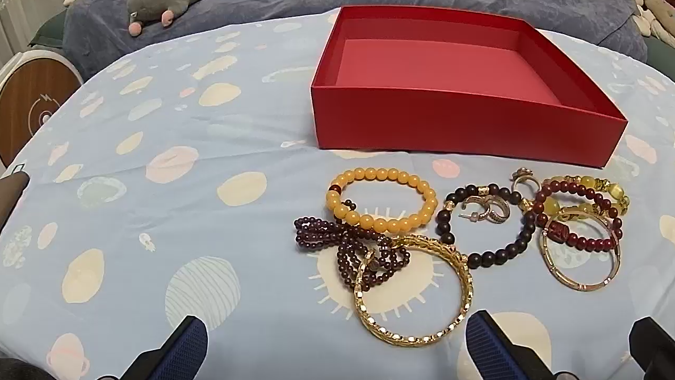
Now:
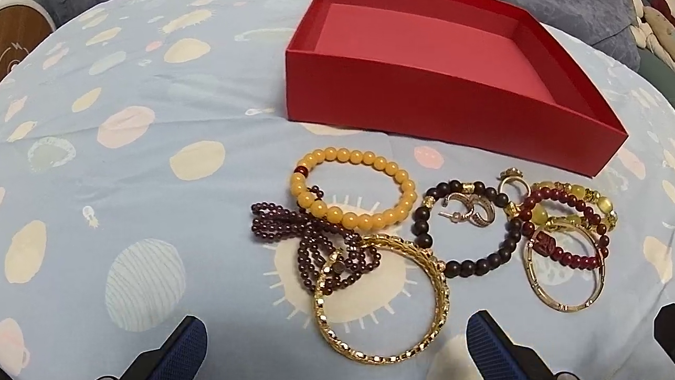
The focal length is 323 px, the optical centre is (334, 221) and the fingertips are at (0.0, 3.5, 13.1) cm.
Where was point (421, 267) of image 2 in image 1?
[446, 261]
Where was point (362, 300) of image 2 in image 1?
[396, 293]
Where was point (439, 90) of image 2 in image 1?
[451, 107]
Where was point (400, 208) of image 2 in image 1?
[424, 213]
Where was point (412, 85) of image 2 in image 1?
[423, 106]
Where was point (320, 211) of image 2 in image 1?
[354, 219]
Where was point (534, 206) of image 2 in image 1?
[546, 199]
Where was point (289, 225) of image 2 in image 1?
[328, 234]
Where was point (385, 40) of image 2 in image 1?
[398, 68]
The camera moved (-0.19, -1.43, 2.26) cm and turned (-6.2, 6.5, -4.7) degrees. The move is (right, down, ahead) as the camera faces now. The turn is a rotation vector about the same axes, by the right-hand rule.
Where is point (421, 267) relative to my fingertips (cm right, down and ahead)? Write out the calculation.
Match in image 1: (446, 261)
Lens distortion: small
Corrected for the turn = (446, 261) rotated by (6.2, -6.5, 4.7) degrees = (404, 232)
Shift in y = 232 - 267 = -35 px
Pixels from centre = 232 - 221 = 11 px
Depth = (focal length * move down - pixels from centre * move ahead) / shift = (323 * (-1.43) - 11 * 2.26) / (-35) = (-461.89 - 24.86) / (-35) = -486.75 / (-35) = 13.9 cm
Right of the camera ~ 3.9 cm
Down from the camera ~ 2.1 cm
From the fingertips = (right, down, depth) - fingertips = (3.9, 2.1, 13.9) - (0.0, 3.5, 13.1) = (3.9, -1.4, 0.8) cm
Would closing now pinch that exact spot? maybe
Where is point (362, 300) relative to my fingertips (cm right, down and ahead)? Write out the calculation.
Match in image 1: (396, 293)
Lens distortion: small
Corrected for the turn = (396, 293) rotated by (6.2, -6.5, 4.7) degrees = (353, 259)
Shift in y = 259 - 300 = -41 px
Pixels from centre = 259 - 221 = 38 px
Depth = (focal length * move down - pixels from centre * move ahead) / shift = (323 * (-1.43) - 38 * 2.26) / (-41) = (-461.89 - 85.88) / (-41) = -547.77 / (-41) = 13.4 cm
Right of the camera = (x - centre x) * depth / focal length = (362 - 334) * 13.4 / 323 = 1.2 cm
Down from the camera = (y - centre y) * depth / focal length = (300 - 221) * 13.4 / 323 = 3.3 cm
From the fingertips = (right, down, depth) - fingertips = (1.2, 3.3, 13.4) - (0.0, 3.5, 13.1) = (1.2, -0.2, 0.3) cm
Would closing now pinch that exact spot? yes
